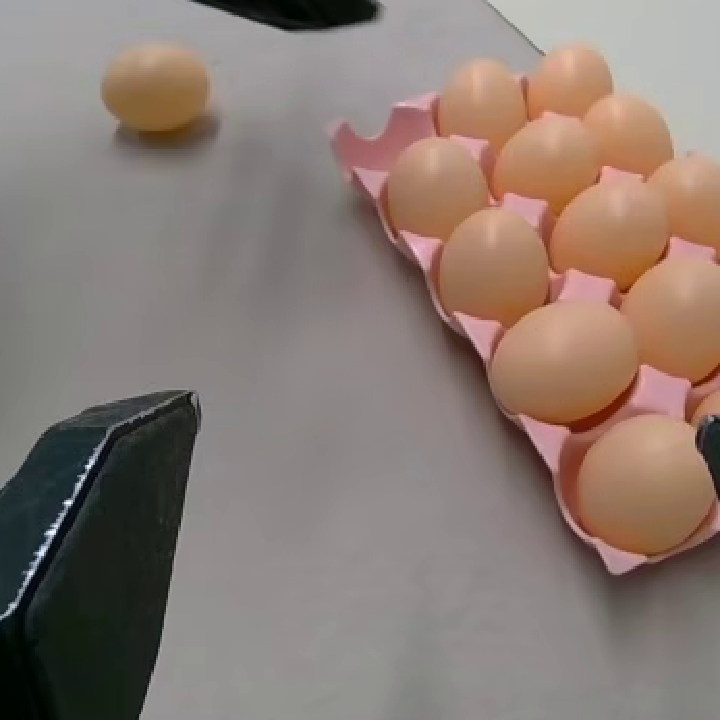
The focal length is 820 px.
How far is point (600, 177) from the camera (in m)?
0.328
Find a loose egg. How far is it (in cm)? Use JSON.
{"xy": [158, 88], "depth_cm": 36.5}
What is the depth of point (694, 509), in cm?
23.1
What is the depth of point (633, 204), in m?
0.295
